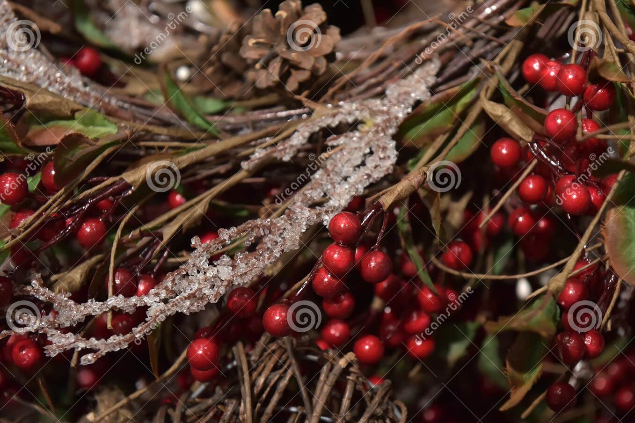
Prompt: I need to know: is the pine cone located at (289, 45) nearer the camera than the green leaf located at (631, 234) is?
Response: No

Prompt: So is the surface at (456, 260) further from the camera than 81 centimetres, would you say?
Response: No

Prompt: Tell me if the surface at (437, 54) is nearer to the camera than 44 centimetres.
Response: Yes

